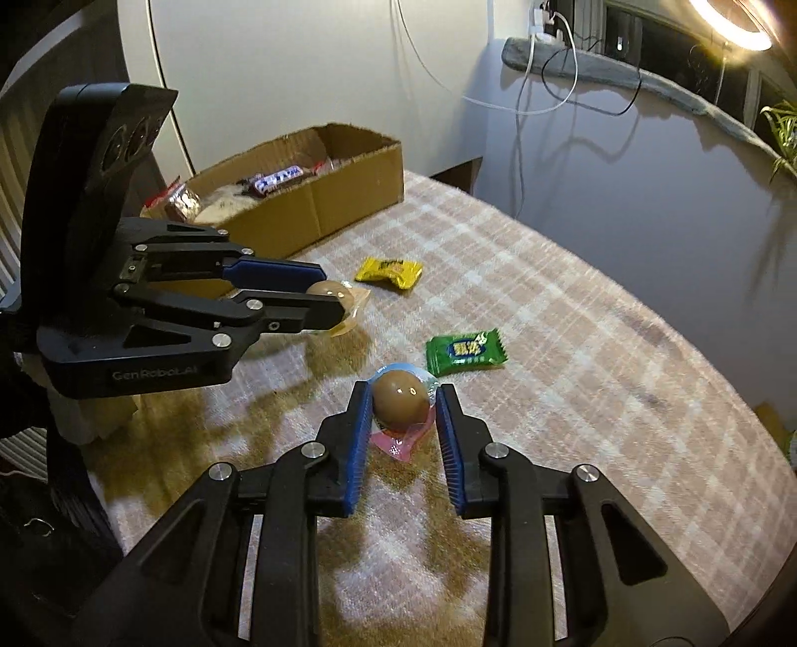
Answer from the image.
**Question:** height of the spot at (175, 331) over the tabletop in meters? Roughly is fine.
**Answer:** 0.09 metres

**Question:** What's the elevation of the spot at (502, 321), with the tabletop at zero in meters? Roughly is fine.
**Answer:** 0.00 metres

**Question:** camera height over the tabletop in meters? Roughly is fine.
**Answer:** 0.16 metres

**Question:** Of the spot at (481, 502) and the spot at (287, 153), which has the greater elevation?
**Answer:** the spot at (481, 502)

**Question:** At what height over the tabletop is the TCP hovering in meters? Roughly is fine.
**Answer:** 0.03 metres

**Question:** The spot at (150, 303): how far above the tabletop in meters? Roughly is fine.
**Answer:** 0.10 metres

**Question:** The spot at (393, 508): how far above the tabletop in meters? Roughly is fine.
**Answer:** 0.00 metres

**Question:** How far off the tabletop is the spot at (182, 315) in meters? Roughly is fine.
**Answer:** 0.09 metres

